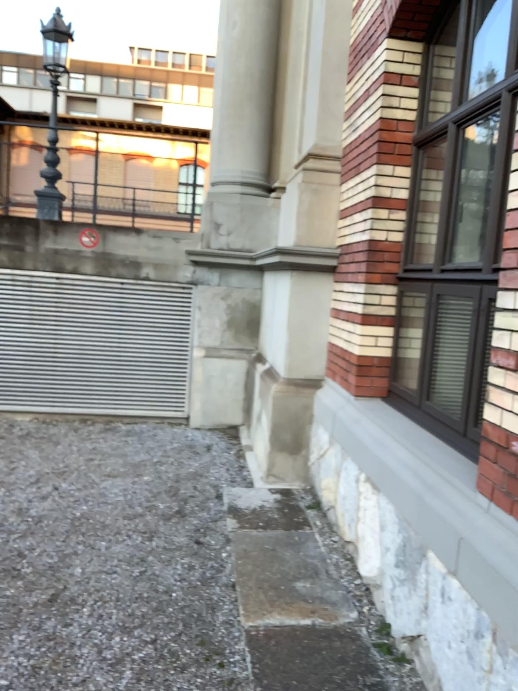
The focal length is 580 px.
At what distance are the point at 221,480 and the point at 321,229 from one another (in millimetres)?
2192

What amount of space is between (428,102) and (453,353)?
1647 mm

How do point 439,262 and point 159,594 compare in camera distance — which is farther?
point 439,262

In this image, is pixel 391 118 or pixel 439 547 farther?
pixel 391 118

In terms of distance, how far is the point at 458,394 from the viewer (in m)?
3.28

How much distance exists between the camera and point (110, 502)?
13.6 feet

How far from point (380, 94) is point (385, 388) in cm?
193

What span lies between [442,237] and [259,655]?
2.78 meters

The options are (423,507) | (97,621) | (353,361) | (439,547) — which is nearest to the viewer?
(439,547)

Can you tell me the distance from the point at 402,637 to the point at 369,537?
632mm

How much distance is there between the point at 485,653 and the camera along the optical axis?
75.9 inches

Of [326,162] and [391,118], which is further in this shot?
[326,162]

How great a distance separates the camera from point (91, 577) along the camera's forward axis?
313 cm

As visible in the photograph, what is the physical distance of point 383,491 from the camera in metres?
3.06

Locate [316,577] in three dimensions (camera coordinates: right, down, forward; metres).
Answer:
(0.32, 1.33, 3.21)

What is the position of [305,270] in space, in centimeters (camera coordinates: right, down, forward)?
(38, -55, 467)

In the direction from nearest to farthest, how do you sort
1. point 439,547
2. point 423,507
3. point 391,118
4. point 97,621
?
1. point 439,547
2. point 423,507
3. point 97,621
4. point 391,118

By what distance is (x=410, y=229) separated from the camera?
3.88 meters

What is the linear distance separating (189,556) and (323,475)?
4.03 feet

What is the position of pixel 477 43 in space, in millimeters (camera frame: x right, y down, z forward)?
(1426, -1913, 3744)

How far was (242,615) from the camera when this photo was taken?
283 centimetres

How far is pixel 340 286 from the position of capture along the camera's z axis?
4.54 m

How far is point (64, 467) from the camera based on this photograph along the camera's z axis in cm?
480
